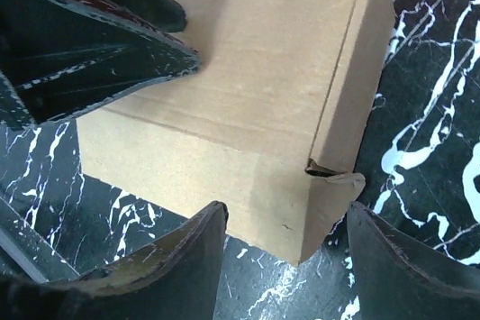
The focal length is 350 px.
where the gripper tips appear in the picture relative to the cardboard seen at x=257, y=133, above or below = below
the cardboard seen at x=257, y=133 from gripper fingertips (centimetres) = 4.1
